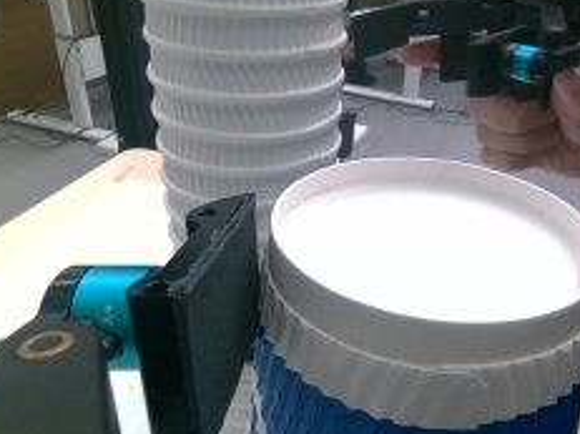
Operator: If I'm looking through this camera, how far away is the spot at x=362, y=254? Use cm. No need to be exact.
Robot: 8 cm
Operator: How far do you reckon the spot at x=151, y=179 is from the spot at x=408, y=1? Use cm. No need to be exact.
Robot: 46 cm
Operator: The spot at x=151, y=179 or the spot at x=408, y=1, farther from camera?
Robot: The spot at x=151, y=179
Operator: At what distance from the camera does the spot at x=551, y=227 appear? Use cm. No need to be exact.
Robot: 8 cm
